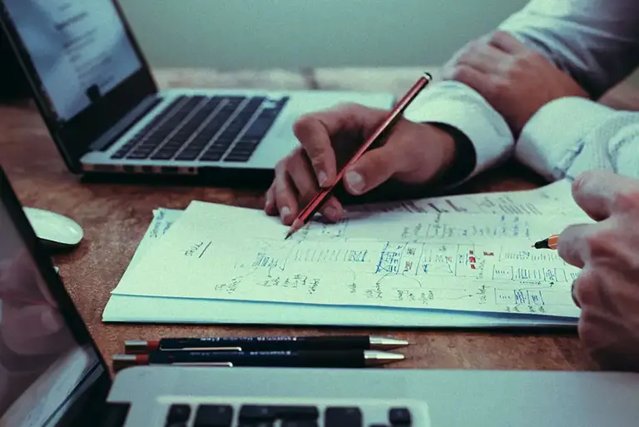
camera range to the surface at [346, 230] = 0.58 m.
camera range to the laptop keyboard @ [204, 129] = 0.73 m.
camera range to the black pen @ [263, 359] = 0.46 m.
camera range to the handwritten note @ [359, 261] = 0.54 m.
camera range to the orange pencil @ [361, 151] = 0.61 m.
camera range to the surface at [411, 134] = 0.64 m.
